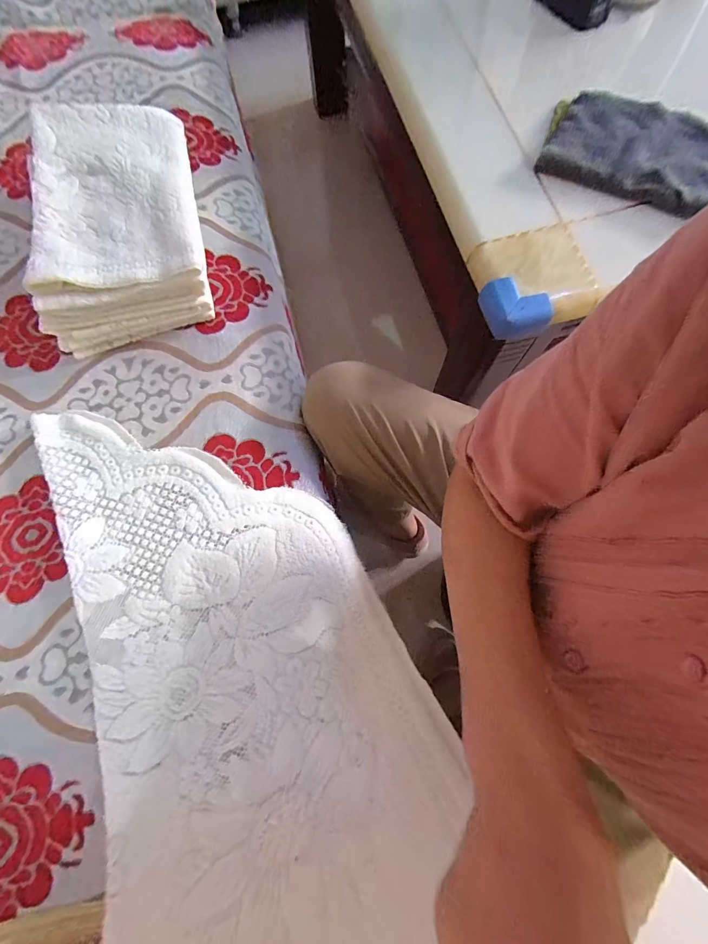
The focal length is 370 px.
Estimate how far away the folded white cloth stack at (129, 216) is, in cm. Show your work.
Edge pixels: (92, 104), (92, 357)
Physical size ≈ 33.3 cm
Size in the image = 357 - 104 = 253 px
Distance = focal length × physical size / size in the image = 370 × 33.3 / 253 = 48.7 cm
